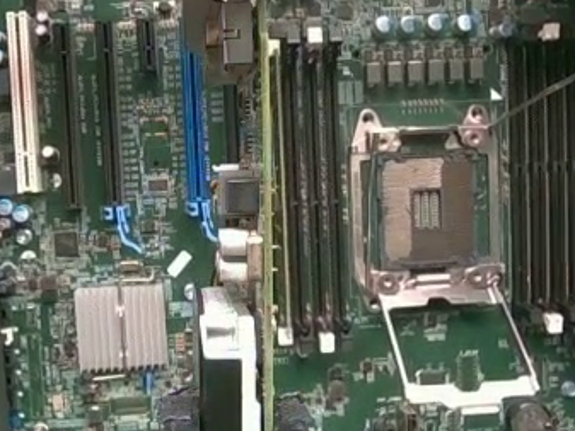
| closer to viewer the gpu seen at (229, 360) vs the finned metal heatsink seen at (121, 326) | the gpu |
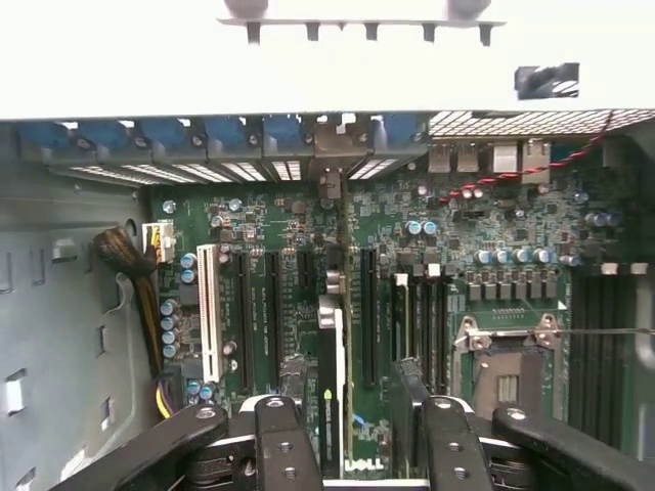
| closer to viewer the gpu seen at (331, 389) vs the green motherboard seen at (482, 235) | the gpu |
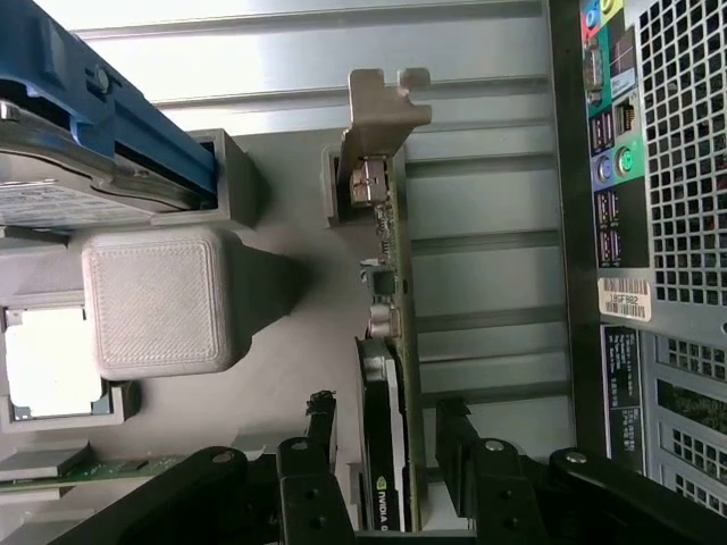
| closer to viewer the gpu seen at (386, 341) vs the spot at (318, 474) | the spot at (318, 474) |
